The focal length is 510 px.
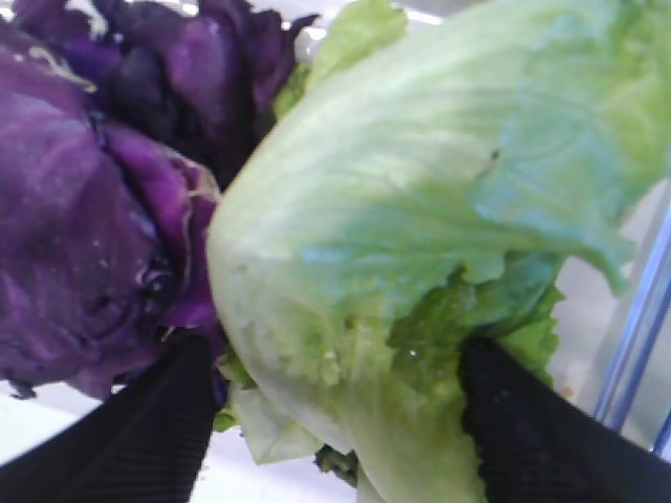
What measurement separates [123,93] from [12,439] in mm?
138

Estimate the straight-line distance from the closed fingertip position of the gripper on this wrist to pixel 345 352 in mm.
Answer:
14

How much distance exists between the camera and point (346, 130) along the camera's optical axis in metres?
0.081

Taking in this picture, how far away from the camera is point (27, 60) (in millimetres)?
92

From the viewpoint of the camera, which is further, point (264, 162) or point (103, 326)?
point (103, 326)

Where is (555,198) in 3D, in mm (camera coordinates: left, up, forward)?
(-35, 6, 83)

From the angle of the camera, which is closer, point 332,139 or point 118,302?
point 332,139

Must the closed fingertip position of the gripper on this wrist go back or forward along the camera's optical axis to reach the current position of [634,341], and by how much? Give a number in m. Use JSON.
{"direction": "forward", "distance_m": 0.022}

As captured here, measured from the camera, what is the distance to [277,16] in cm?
11.7

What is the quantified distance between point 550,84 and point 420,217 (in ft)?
0.090

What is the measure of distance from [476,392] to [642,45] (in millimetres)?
73

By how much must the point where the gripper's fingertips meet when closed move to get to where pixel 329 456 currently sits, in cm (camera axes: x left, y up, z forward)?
(0.2, -2.9, 2.5)

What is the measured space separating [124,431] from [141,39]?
3.14 inches

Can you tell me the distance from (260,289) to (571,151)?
0.058 metres

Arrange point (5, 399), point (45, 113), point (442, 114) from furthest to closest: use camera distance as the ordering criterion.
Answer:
point (5, 399) → point (45, 113) → point (442, 114)

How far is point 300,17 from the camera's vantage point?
126 mm

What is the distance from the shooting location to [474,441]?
4.50 inches

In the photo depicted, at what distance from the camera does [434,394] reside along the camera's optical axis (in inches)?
4.44

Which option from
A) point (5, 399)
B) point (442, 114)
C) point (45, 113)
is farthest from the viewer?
point (5, 399)

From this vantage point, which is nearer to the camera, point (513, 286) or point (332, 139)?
point (332, 139)

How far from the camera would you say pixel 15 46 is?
0.306ft

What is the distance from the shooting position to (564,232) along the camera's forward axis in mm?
85

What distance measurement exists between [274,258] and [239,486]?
0.370ft

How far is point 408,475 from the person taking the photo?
0.110 m

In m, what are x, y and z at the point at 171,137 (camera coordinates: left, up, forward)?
(0.036, 0.021, 0.109)

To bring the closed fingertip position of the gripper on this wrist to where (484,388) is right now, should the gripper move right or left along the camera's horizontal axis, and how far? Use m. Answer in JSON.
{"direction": "right", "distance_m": 0.030}

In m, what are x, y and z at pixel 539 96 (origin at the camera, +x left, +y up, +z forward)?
(-0.030, 0.020, 0.076)
